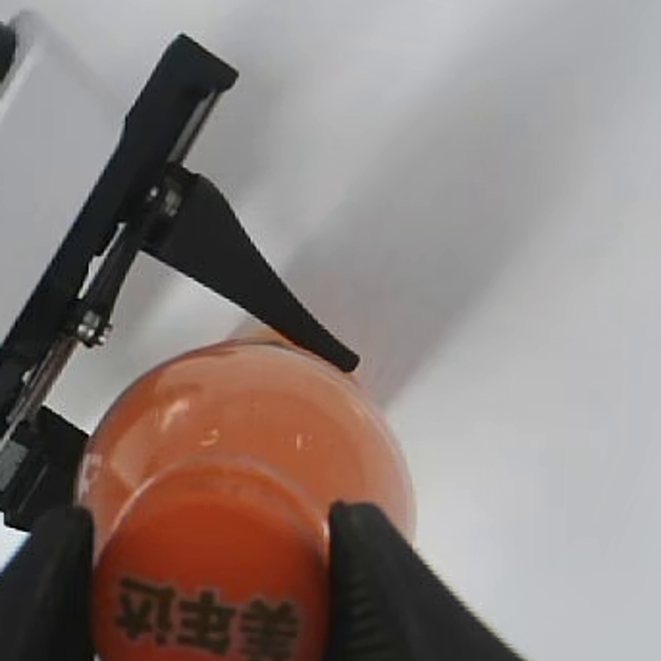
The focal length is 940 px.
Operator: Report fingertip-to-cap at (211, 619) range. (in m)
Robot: about 0.014 meters
